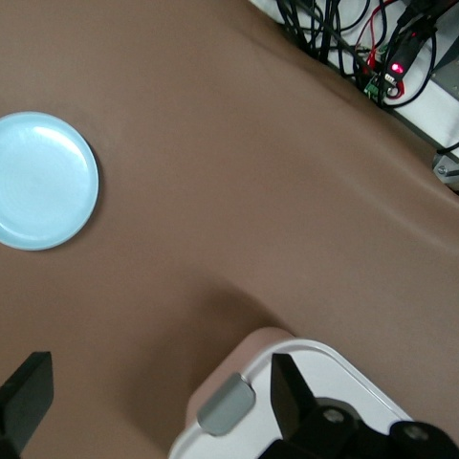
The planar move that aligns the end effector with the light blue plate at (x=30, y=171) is 205 mm to the left and 117 mm up.
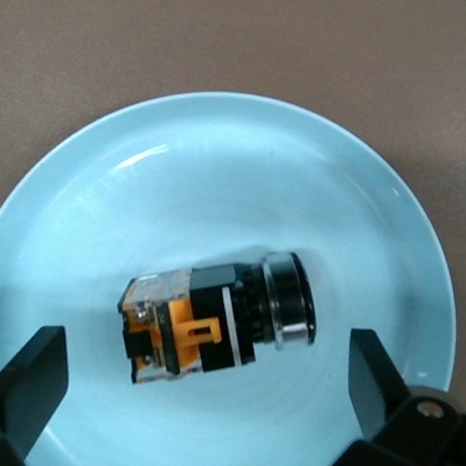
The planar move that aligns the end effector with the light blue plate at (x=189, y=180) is 9 mm to the left and 57 mm up.
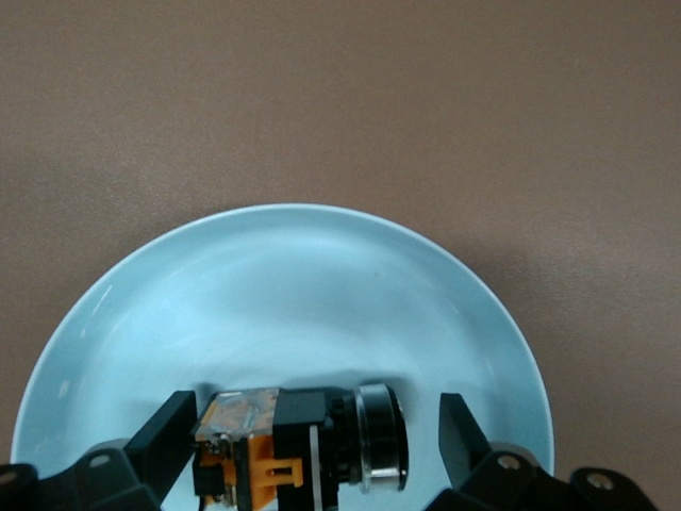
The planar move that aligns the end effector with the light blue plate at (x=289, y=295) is 9 mm to the left and 50 mm up.
